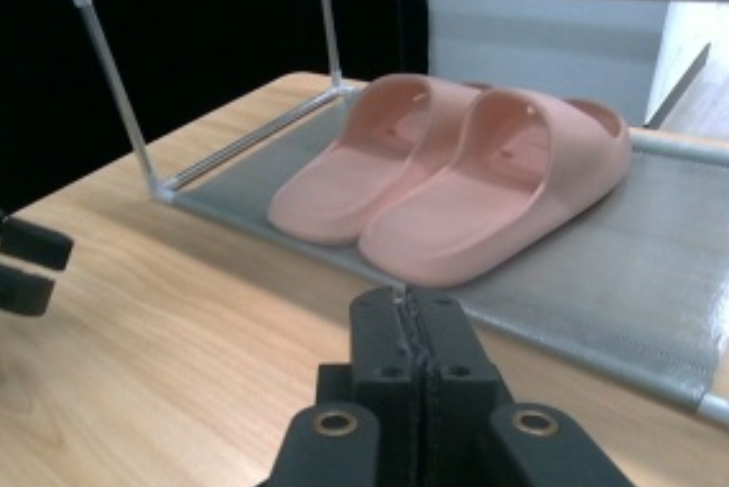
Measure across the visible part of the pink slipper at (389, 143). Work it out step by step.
True size: about 15.9 cm
Edge pixels: (308, 240), (442, 82)
Apparent size = sqrt((442 - 308)^2 + (240 - 82)^2) = 207 px
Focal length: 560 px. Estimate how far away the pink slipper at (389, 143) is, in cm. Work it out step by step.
Distance from the camera = focal length * true size / apparent size = 560 * 15.9 / 207 = 43.0 cm
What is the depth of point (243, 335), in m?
0.356
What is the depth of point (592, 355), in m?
0.300
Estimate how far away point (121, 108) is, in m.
0.454
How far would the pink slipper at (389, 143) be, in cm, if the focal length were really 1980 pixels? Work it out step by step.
Distance from the camera = focal length * true size / apparent size = 1980 * 15.9 / 207 = 152.1 cm
